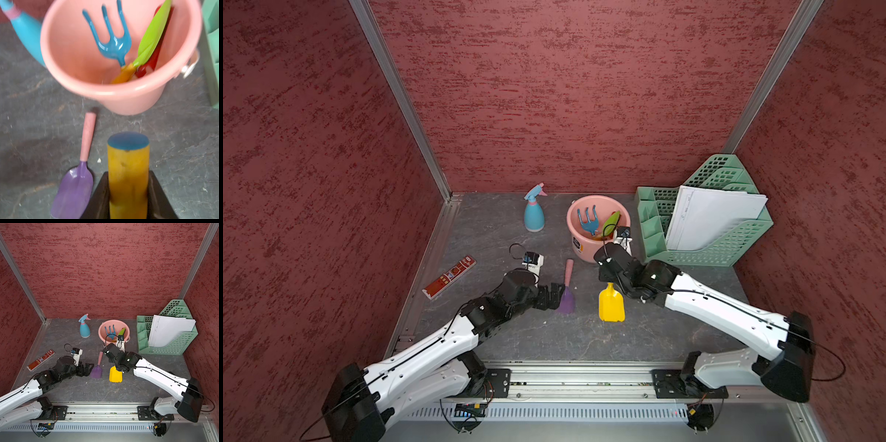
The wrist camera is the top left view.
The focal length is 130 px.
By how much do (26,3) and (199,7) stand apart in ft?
1.959

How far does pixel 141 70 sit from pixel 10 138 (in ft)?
1.236

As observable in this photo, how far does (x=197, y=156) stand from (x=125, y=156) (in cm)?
26.0

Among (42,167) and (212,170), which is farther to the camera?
(42,167)

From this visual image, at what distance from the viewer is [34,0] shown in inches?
19.42

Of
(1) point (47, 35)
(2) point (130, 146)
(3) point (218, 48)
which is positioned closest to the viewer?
(2) point (130, 146)

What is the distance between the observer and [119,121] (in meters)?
0.315

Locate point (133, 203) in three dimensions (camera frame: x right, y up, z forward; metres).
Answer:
(0.014, -0.049, 0.072)

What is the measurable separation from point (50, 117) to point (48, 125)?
0.068ft

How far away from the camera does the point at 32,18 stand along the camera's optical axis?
32.2cm

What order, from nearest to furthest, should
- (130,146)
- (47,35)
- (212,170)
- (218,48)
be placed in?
(130,146) → (47,35) → (212,170) → (218,48)

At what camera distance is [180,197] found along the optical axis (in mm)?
237

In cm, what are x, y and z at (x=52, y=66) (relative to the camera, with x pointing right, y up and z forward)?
(-6.7, 4.9, 16.6)

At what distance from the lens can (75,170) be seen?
0.303 metres

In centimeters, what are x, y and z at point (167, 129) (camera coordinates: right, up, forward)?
(13.3, -4.2, 27.9)

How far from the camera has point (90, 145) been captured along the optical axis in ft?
1.010

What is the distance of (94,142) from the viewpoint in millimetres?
317

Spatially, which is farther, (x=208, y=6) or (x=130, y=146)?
(x=208, y=6)

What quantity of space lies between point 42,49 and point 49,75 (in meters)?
0.257

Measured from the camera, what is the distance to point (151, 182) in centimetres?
8.1

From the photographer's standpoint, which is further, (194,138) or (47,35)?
(194,138)

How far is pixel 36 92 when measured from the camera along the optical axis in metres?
0.410

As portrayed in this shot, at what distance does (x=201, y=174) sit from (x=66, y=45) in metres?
0.333
